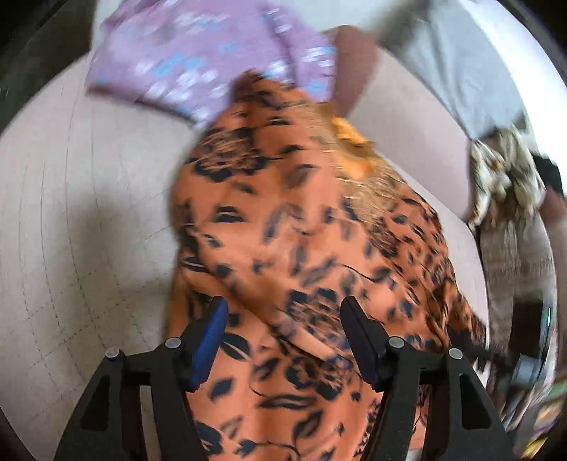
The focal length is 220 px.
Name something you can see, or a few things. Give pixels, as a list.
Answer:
- grey pillow (468,71)

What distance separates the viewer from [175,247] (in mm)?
149

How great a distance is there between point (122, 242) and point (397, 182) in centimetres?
39.0

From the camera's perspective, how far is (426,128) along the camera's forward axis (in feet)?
1.30

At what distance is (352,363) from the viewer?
158mm

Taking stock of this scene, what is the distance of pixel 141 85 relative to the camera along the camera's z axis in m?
0.16

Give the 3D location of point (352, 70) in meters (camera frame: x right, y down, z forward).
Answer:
(0.138, -0.354, 0.317)

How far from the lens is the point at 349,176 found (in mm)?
271

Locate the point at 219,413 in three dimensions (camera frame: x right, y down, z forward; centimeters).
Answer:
(-4.1, 10.6, 10.6)

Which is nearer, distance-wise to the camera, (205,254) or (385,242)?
(205,254)

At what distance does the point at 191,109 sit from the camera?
20.1 centimetres

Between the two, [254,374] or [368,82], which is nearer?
[254,374]

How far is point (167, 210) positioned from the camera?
0.15 m

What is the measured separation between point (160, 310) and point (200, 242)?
0.06m

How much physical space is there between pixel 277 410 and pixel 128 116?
30.8 cm

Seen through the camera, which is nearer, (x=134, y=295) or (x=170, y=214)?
(x=134, y=295)

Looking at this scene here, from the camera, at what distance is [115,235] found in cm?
12.5

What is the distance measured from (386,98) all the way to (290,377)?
518mm
